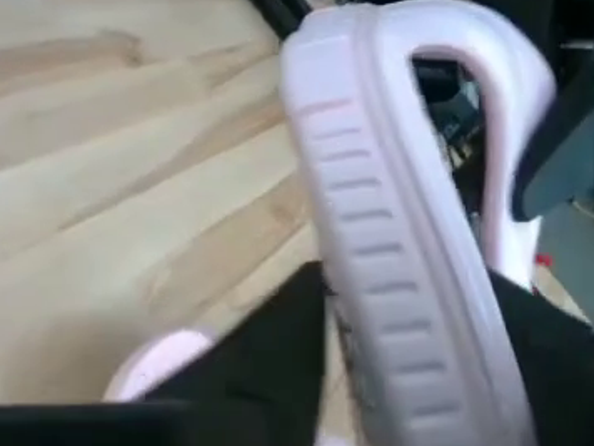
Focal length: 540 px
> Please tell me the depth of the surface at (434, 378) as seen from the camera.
7.9 cm
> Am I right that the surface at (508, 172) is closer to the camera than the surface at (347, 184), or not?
no
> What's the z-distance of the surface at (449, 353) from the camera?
7.9 cm
